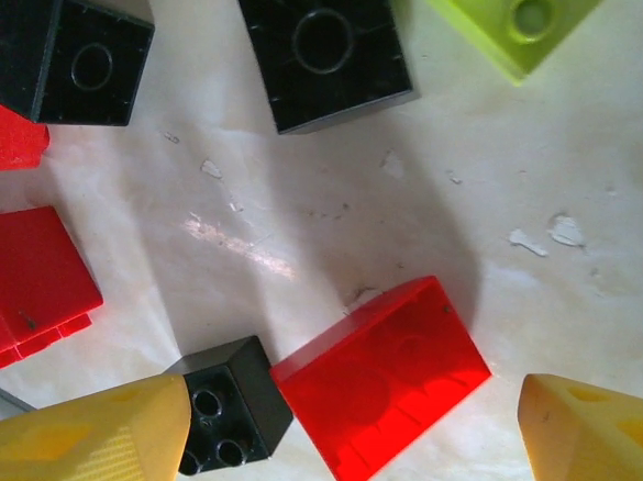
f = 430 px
> To drag the red brick at pixel (x=385, y=377) away from the small black brick at pixel (x=233, y=405), should I pull it leftward in the picture?
no
> In this frame rotated by 180 degrees, is the small black brick at pixel (x=233, y=405) to the left or right of the red brick at pixel (x=385, y=377)?
right
